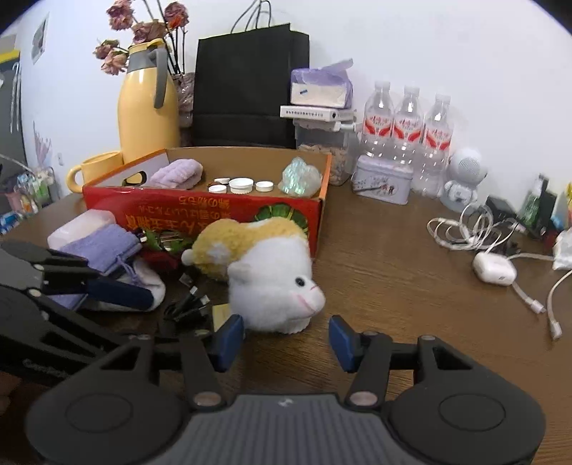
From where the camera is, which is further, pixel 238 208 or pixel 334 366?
pixel 238 208

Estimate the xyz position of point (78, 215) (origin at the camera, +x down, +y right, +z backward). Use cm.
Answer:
(-7.6, -37.4, -36.3)

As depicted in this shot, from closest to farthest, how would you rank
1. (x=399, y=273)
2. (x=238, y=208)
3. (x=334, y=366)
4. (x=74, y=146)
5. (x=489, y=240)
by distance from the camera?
(x=334, y=366) → (x=238, y=208) → (x=399, y=273) → (x=489, y=240) → (x=74, y=146)

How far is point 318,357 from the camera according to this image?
179 millimetres

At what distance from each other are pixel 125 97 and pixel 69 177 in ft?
0.672

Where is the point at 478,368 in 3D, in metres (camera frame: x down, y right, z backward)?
(0.034, 0.058, -0.060)

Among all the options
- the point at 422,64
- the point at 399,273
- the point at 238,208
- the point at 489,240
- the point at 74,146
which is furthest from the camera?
the point at 74,146

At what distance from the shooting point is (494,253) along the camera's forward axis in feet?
0.954

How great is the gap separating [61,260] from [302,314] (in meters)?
0.174

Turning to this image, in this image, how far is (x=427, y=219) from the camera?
0.386m

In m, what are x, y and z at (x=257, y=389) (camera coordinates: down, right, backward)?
(0.084, -0.019, -0.155)

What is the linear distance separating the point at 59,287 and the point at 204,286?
0.424 feet

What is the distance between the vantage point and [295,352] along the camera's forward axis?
0.182m

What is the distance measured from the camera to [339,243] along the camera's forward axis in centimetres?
30.8

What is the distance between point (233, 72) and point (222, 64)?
3.7cm

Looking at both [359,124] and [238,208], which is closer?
[238,208]

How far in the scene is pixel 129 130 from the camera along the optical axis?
41.3cm

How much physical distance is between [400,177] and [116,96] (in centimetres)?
101.7

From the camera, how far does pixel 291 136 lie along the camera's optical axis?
1.556ft

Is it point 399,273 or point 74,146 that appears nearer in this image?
point 399,273

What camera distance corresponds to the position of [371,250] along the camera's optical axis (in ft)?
0.979

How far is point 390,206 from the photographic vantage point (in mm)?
419

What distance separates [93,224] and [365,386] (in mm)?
327
